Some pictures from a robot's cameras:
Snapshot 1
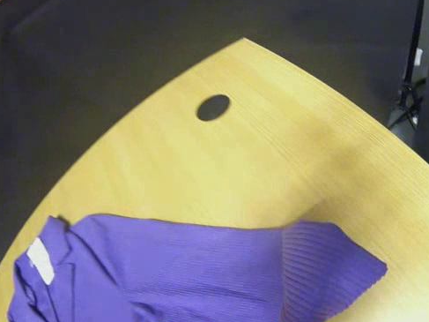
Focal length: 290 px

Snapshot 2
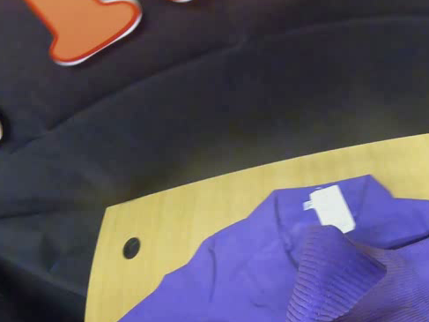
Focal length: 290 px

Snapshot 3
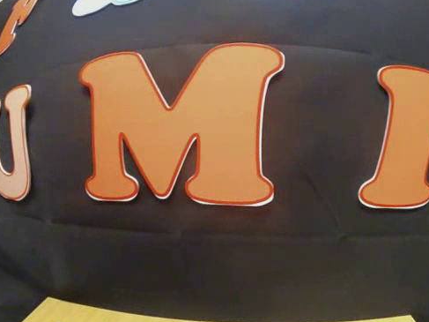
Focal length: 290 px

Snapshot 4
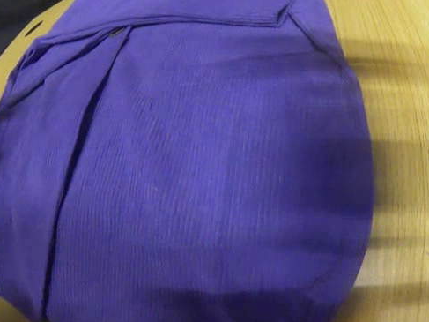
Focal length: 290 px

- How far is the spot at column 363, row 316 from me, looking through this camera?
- About 0.106 m from the camera.
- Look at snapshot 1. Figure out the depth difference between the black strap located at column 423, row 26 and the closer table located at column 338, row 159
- The black strap located at column 423, row 26 is 0.177 m farther back.
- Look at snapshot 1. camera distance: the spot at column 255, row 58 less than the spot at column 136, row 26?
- no
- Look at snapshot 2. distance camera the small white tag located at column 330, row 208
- It's about 0.427 m away.
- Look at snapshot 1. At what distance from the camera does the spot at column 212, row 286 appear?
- Looks like 0.276 m.
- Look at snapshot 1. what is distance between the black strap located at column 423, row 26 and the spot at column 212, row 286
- That's roughly 0.750 m.
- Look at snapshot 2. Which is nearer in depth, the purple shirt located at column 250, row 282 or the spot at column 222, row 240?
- The purple shirt located at column 250, row 282.
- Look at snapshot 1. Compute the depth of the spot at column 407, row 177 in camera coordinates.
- The spot at column 407, row 177 sits about 0.247 m away.
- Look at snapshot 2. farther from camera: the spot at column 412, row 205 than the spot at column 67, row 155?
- no
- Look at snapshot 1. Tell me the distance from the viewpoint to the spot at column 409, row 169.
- The spot at column 409, row 169 sits about 0.251 m away.
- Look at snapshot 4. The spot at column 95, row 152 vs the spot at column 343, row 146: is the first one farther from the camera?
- yes
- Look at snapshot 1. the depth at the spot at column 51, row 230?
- 0.447 m or so.
